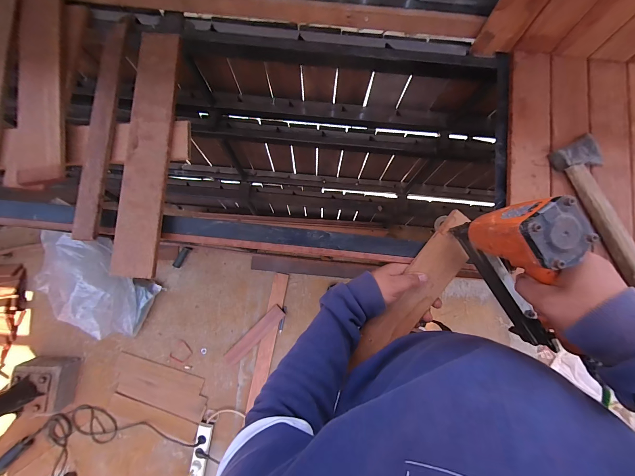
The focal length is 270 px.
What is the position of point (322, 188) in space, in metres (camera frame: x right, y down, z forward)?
(0.019, -0.187, 1.012)

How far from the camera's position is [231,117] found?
2.431ft

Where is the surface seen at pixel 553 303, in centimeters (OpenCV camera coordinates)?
(24.2, 6.8, 27.5)

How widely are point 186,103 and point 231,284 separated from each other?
2.570ft

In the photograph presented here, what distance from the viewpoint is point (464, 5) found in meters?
0.453

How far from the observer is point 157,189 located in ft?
1.382

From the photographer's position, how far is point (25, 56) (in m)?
0.459

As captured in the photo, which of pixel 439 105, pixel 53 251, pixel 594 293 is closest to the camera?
pixel 594 293

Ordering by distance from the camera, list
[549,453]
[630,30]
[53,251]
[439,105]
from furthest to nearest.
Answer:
[53,251] > [439,105] > [630,30] > [549,453]

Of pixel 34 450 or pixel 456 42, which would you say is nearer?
pixel 456 42

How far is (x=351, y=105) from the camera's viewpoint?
0.685 m

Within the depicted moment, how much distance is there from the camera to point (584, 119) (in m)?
0.455

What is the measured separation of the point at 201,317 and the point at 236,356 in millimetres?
233

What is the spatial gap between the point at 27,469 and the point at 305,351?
157.8cm

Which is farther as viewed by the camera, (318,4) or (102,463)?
(102,463)

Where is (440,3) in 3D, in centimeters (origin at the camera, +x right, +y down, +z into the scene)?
(20.8, -39.7, 45.5)

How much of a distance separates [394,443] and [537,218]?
0.760 feet

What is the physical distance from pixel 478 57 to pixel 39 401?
1745 millimetres

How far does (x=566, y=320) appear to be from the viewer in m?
0.266

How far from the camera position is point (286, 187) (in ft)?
3.359

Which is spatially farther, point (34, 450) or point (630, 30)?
point (34, 450)

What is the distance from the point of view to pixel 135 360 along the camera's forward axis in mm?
1165

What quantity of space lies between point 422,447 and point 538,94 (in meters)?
0.563
